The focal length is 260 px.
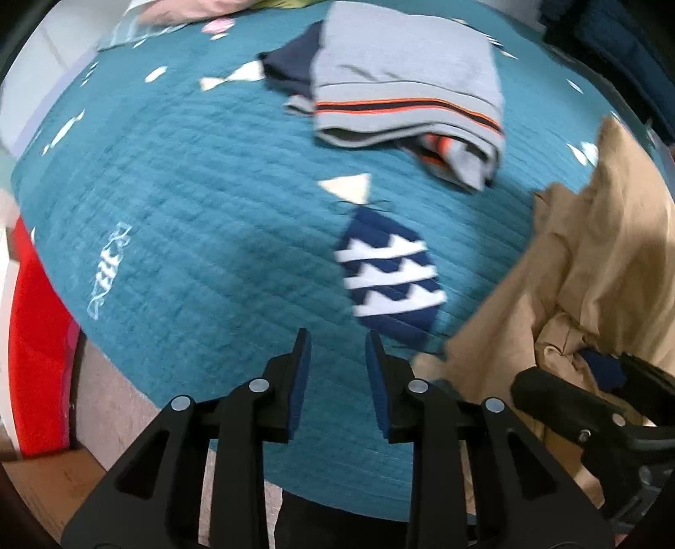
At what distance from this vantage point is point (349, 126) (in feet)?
0.570

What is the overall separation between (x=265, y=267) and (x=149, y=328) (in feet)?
0.357

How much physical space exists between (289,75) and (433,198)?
18.3cm

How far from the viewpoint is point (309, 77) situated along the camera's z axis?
19.5cm

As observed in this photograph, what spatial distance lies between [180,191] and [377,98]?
0.185m

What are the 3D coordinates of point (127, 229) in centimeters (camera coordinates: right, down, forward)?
(-19.7, -4.0, 18.1)

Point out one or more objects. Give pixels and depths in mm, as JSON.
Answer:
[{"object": "teal quilted bedspread", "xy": [203, 203], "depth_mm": 186}]

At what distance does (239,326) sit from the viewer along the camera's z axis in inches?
6.41

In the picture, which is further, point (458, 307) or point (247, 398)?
point (458, 307)

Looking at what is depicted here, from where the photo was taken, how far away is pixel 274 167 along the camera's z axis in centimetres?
19.4

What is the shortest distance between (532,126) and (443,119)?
0.187 meters

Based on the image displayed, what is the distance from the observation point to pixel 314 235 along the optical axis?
0.588 ft

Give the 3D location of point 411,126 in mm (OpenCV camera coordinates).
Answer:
(55, -109, 166)

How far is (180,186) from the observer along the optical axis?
7.52 inches

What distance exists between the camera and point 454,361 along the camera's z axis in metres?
0.155

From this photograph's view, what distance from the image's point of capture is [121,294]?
16.6 cm

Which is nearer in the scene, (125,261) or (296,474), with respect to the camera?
(296,474)

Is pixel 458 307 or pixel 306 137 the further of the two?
pixel 306 137
